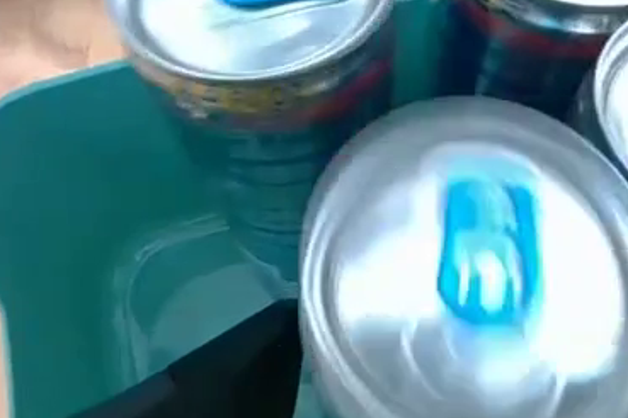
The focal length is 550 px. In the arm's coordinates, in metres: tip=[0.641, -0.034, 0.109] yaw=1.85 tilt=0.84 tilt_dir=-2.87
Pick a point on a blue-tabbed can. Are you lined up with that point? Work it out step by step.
Blue-tabbed can: pixel (482, 279)
Where the gripper would land if lowered straight down: (449, 311)
Offset right in the image ≈ 0.001 m
Offset up in the image ≈ -0.008 m, ignoring height (the point only appears above the landing spot because of the viewpoint)
Image right, in the arm's axes = (cos(yaw), sin(yaw)) = (cos(1.85), sin(1.85)) = (-0.276, 0.961)
Image up, in the arm's axes = (-sin(yaw), cos(yaw)) = (-0.961, -0.276)
Move = offset right * image right + offset up * image up = 0.001 * (-0.276, 0.961) + (-0.008) * (-0.961, -0.276) = (0.007, 0.003) m
Target = tip + move = (0.641, -0.034) + (0.007, 0.003) = (0.648, -0.031) m
Length of the move = sqrt(0.007^2 + 0.003^2) = 0.008 m
Lined up (within 0.02 m)? 0.008 < 0.02, so yes
